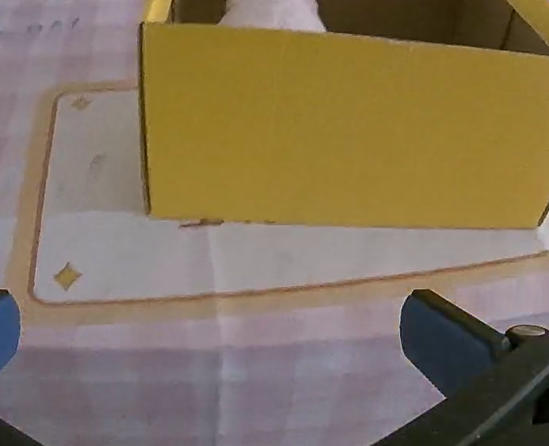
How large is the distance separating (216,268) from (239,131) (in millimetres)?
70

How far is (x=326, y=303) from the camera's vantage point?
0.955ft

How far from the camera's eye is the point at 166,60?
0.249 metres

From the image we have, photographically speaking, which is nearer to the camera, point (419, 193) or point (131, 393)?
point (131, 393)

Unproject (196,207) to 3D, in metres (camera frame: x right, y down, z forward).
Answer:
(-0.041, -0.008, 0.314)

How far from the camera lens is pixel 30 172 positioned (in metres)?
0.331

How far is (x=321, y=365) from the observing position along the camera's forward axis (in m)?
0.286

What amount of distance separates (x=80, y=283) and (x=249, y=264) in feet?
0.281

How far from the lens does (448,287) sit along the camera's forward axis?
30.6 centimetres

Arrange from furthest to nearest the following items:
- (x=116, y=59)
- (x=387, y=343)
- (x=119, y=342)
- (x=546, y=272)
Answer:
(x=116, y=59) → (x=546, y=272) → (x=387, y=343) → (x=119, y=342)

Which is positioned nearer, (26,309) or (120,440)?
(26,309)

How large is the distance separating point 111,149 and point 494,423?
1.052 feet

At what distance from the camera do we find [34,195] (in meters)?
0.319

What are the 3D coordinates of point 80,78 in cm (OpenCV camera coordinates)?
(-14.2, -10.5, 40.8)

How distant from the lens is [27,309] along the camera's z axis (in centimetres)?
26.4

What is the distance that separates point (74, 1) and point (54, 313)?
1.165ft

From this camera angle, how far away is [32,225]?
0.302m

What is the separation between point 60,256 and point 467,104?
0.217 m

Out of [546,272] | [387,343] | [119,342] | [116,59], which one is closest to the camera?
[119,342]

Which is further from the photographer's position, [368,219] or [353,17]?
[353,17]

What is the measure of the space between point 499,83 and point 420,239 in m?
0.102

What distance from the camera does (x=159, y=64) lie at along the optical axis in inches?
9.87

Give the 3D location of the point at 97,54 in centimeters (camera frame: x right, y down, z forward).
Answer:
(-13.8, -13.1, 43.5)
